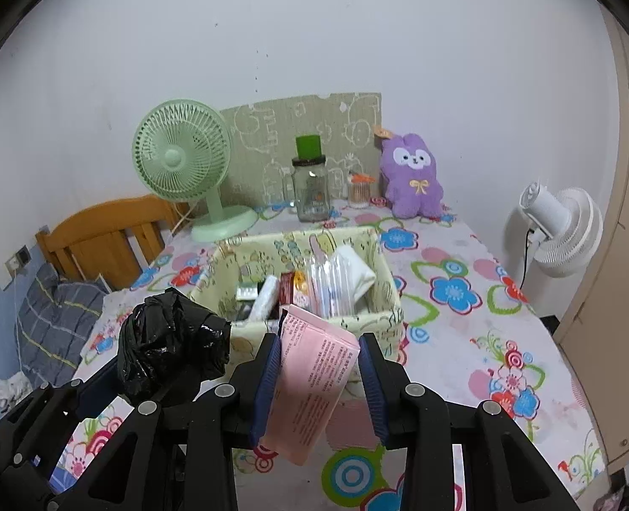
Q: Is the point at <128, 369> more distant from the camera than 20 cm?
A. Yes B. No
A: B.
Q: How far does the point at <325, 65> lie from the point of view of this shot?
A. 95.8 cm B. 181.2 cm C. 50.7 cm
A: C.
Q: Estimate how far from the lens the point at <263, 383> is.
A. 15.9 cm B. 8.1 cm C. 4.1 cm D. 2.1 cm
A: B.
